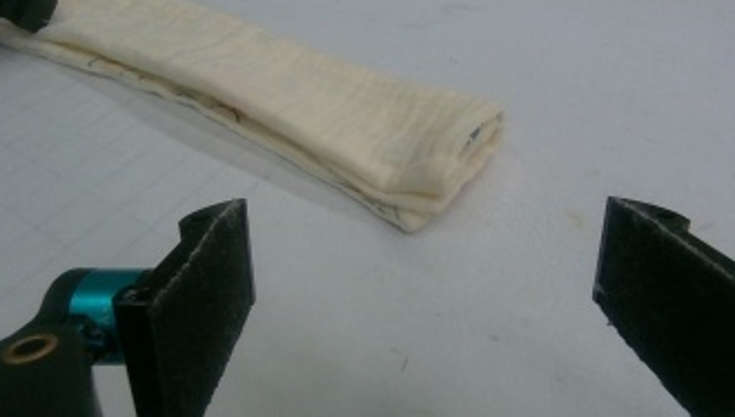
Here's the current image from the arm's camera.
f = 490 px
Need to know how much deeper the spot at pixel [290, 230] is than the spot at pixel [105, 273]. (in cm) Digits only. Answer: 11
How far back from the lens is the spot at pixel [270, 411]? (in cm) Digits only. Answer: 14
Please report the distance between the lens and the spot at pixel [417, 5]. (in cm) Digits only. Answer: 34
